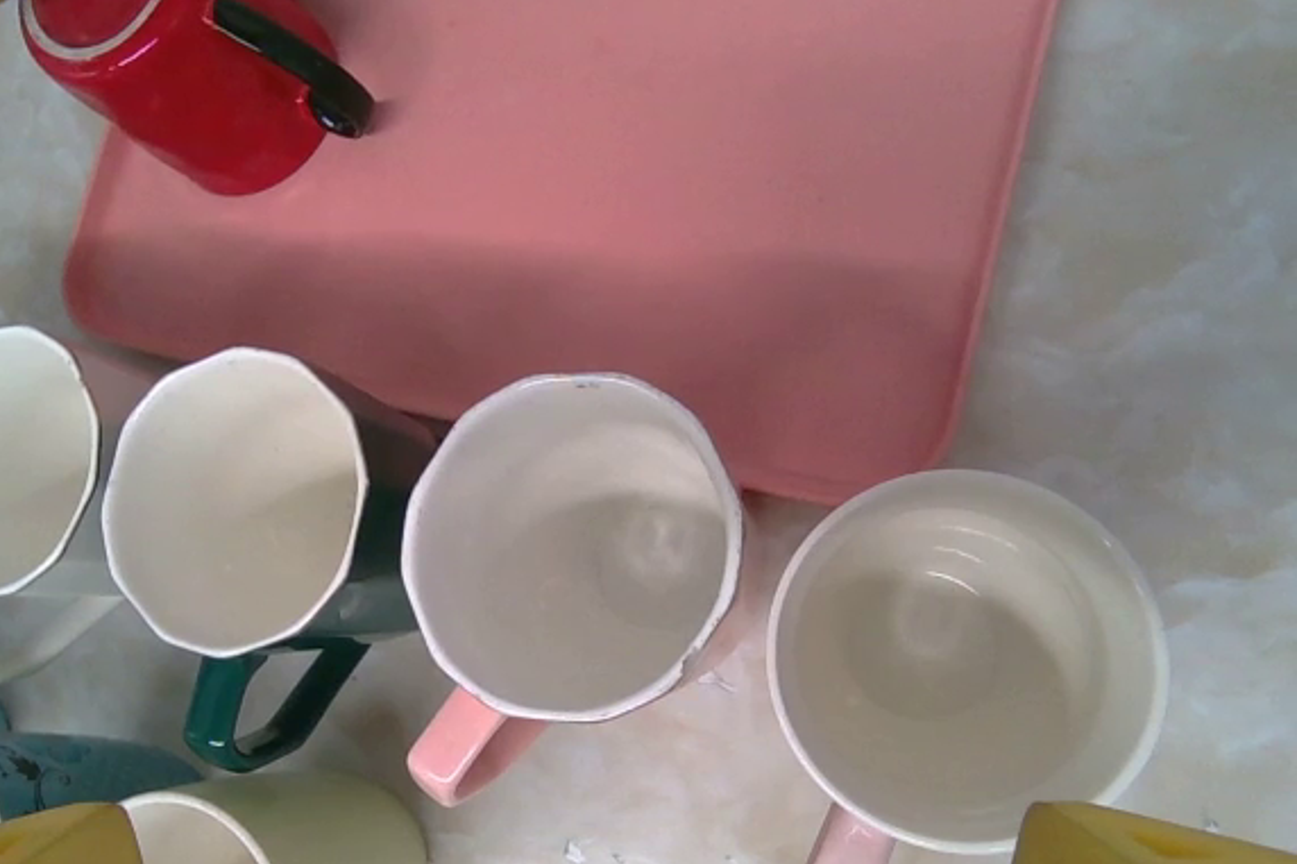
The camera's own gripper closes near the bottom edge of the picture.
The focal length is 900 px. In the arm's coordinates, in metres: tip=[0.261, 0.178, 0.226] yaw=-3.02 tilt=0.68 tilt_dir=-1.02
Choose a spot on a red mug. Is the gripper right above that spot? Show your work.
Red mug: pixel (187, 57)
Spot straight below the gripper: (777, 716)
Error right in the picture: about -0.195 m
Error up in the picture: about 0.235 m
Picture right, in the arm's axes = (cos(yaw), sin(yaw)) = (cos(-3.02), sin(-3.02)) = (-0.993, -0.121)
Picture up, in the arm's axes = (-sin(yaw), cos(yaw)) = (0.121, -0.993)
Move = error right * picture right + error up * picture up = -0.195 * (-0.993, -0.121) + 0.235 * (0.121, -0.993) = (0.222, -0.210) m
Target = tip + move = (0.261, 0.178) + (0.222, -0.210) = (0.483, -0.032) m
Length of the move = sqrt(0.222^2 + (-0.210)^2) = 0.306 m
Lined up (within 0.02 m)? 0.306 >= 0.02, so no
